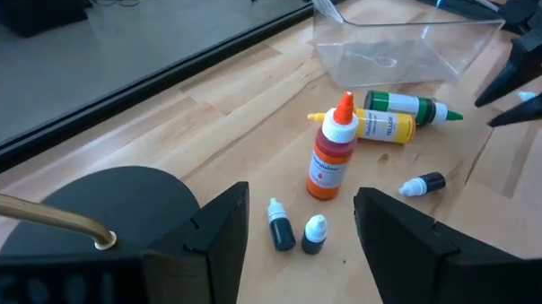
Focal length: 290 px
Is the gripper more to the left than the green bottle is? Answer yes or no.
yes
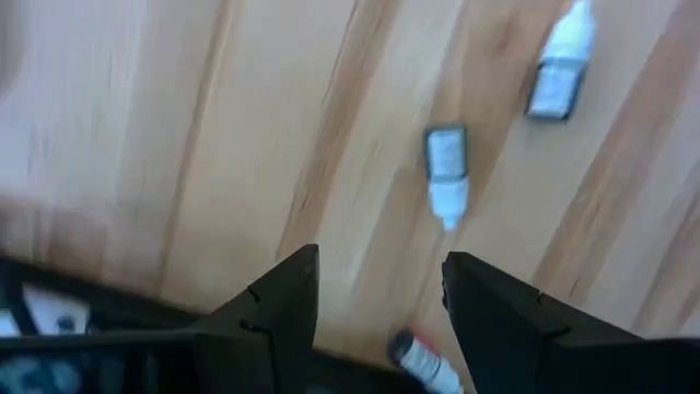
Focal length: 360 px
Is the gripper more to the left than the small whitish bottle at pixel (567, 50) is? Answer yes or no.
yes
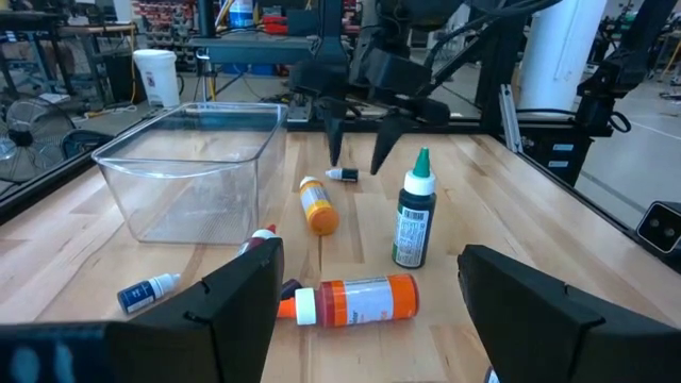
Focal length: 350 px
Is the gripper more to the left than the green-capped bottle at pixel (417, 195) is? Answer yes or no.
yes
